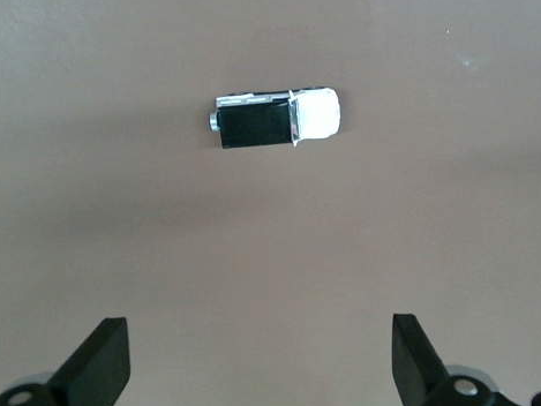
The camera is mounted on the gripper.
forward TCP travel left to the white jeep toy @ (272,120) ... 29.0 centimeters
Up/down to aim the fingers at the white jeep toy @ (272,120) (camera frame) ... up
